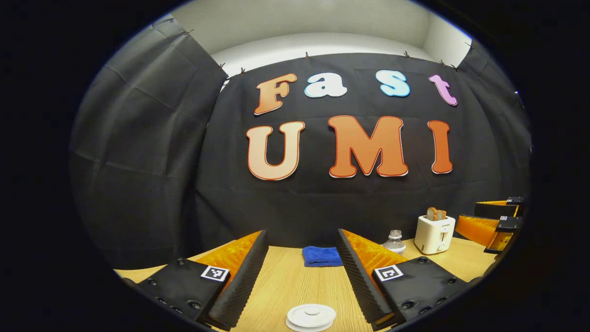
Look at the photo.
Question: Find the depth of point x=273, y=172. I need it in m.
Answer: 0.730 m

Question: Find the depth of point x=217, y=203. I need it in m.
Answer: 0.767 m

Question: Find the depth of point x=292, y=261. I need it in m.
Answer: 0.516 m

